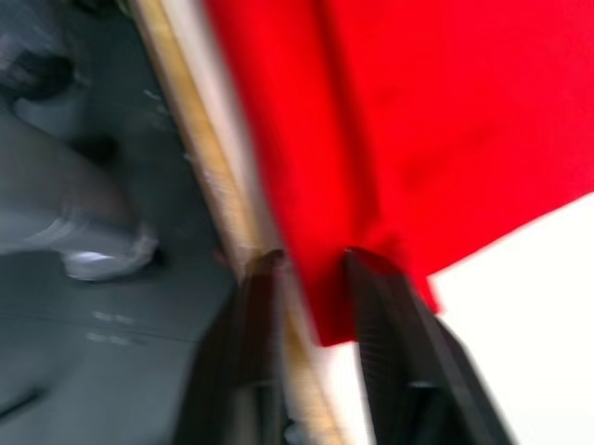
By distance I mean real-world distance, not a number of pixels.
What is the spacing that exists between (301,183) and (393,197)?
0.093ft

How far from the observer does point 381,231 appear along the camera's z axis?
10.5cm

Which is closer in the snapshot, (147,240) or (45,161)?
(45,161)

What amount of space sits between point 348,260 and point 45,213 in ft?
0.875

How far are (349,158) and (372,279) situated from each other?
0.043 metres

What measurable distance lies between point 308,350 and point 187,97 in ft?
0.288

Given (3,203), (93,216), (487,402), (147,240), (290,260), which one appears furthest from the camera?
(147,240)

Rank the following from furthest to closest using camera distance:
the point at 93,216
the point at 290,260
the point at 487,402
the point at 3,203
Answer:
the point at 93,216, the point at 3,203, the point at 290,260, the point at 487,402

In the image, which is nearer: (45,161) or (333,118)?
(333,118)

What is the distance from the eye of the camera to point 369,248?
0.103 metres

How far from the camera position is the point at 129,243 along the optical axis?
41.5 centimetres

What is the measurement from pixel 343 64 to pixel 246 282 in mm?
76

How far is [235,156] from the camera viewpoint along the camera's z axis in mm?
112

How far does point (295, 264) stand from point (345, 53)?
6.8 cm

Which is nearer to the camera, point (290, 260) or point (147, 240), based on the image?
point (290, 260)

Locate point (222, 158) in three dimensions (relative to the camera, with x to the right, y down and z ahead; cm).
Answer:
(-2.3, -1.9, 11.2)

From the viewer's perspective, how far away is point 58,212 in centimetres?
27.6

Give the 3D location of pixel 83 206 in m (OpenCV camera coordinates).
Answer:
(-0.178, -0.011, 0.301)

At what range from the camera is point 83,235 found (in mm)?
322

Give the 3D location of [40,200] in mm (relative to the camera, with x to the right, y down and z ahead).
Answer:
(-184, -14, 256)

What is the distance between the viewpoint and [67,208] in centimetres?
28.2

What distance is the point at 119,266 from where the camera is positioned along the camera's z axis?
458mm

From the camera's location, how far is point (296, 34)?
0.114 metres
